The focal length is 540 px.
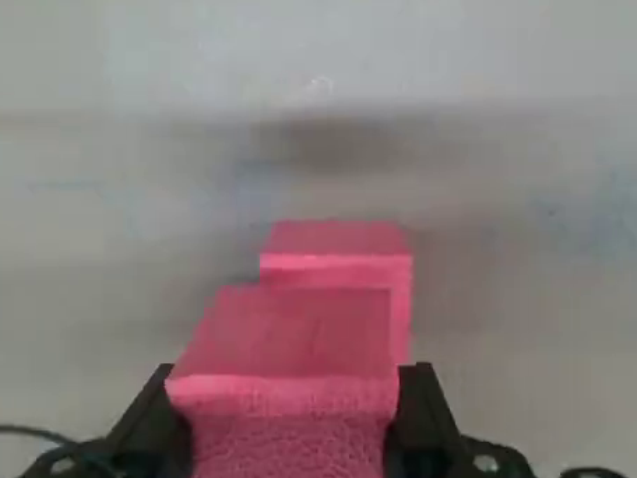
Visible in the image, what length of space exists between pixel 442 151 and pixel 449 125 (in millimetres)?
14

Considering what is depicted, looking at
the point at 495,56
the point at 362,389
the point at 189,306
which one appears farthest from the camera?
the point at 189,306

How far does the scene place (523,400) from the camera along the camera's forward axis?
303 millimetres

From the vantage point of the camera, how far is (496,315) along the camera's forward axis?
0.29 metres

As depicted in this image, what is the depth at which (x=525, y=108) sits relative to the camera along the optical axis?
0.860 feet

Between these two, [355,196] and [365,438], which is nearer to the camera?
[365,438]

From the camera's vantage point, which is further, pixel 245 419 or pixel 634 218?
pixel 634 218

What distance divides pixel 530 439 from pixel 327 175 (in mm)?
190

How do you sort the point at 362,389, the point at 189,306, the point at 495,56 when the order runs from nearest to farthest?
the point at 362,389, the point at 495,56, the point at 189,306

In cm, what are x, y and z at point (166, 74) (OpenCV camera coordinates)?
(-7.4, -8.1, 26.3)

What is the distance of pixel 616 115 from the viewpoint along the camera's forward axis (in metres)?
0.26

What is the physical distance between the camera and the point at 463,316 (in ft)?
0.95

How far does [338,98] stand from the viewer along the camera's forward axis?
0.26 metres

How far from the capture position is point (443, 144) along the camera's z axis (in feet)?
0.88

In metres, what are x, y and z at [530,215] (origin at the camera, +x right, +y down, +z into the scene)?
(0.109, -0.012, 0.276)

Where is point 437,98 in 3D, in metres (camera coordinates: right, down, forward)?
(0.059, -0.069, 0.262)

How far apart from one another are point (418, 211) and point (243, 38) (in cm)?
12.2

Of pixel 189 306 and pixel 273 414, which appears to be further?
pixel 189 306

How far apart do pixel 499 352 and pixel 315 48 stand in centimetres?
18.8

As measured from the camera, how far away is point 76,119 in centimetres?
27.1

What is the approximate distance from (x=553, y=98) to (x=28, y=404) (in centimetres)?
32.8

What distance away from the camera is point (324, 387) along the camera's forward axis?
118 millimetres

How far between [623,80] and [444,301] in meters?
0.14
